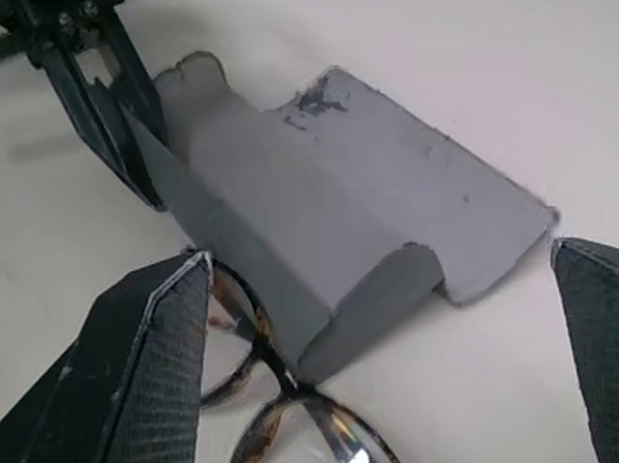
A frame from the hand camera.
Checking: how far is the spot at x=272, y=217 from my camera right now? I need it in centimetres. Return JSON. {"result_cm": 25.4}
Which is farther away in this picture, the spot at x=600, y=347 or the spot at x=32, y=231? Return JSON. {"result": "spot at x=32, y=231"}
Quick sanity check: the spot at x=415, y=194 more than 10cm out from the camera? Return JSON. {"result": true}
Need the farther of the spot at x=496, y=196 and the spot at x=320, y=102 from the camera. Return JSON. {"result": "spot at x=320, y=102"}
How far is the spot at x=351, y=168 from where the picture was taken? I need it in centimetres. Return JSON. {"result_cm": 30.6}
